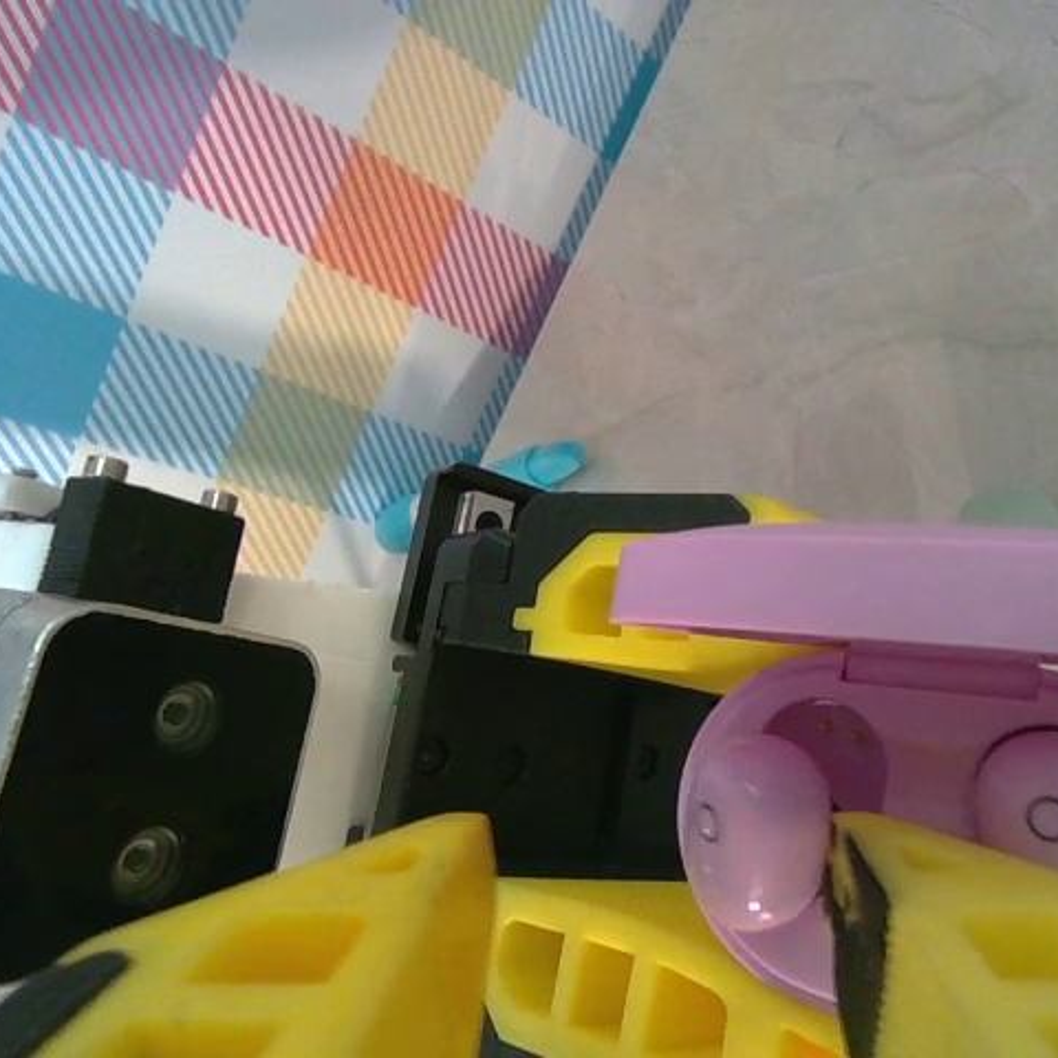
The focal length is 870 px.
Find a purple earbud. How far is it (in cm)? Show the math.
Position in the image: (757, 821)
Endpoints: (756, 737), (756, 929)
Apparent size = 929 - 737 = 192 px
True size: about 2.0 cm
Distance from the camera = focal length * true size / apparent size = 870 * 2.0 / 192 = 9.1 cm
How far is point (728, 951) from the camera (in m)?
0.102
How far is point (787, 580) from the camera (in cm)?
7.0
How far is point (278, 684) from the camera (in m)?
0.119
